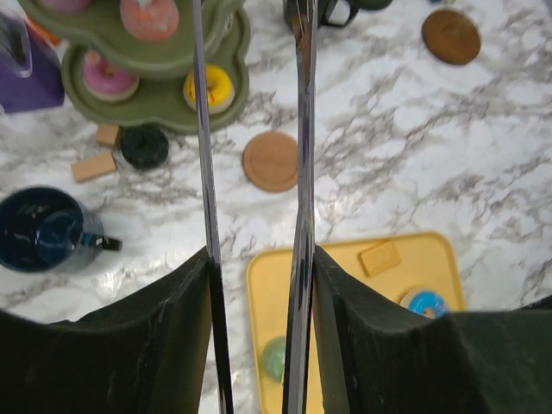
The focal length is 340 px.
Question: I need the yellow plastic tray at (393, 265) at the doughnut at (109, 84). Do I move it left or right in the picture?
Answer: left

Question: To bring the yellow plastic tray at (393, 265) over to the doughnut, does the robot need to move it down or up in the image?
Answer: up

